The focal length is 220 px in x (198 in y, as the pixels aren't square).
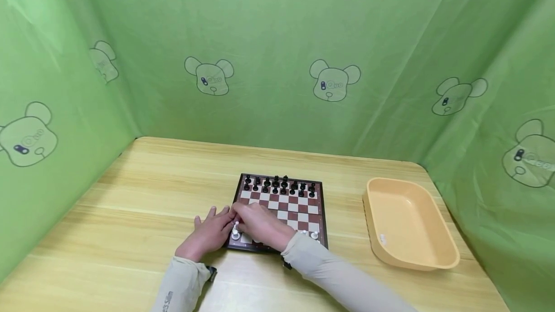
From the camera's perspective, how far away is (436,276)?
1.619 feet

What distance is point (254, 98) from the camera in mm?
624

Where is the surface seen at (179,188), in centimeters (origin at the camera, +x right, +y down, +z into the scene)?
(-27.9, 10.2, 60.8)

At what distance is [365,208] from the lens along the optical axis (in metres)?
0.606

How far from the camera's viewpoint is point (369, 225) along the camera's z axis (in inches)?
22.33

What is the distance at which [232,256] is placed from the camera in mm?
480

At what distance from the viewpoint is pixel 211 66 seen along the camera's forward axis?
54.3 centimetres

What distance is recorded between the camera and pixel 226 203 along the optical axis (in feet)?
1.943

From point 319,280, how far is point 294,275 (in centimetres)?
10.7

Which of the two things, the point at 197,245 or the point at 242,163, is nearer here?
the point at 197,245

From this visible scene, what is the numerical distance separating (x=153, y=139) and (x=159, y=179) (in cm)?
22.0

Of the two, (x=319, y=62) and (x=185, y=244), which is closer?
(x=185, y=244)

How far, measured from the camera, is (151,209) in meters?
0.549

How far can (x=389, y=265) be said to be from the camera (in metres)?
0.503

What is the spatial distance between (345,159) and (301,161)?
6.01 inches

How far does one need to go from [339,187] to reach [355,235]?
0.543ft

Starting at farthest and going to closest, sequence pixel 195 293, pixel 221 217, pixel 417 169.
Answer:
pixel 417 169, pixel 221 217, pixel 195 293

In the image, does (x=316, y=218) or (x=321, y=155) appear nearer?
(x=316, y=218)

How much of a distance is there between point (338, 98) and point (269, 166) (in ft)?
0.984

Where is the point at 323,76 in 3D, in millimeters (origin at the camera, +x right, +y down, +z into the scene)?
(116, -225, 563)

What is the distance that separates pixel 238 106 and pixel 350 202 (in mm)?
446

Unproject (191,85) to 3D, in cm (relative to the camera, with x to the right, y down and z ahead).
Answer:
(-23.5, -21.5, 58.7)

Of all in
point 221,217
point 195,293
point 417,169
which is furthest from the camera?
point 417,169
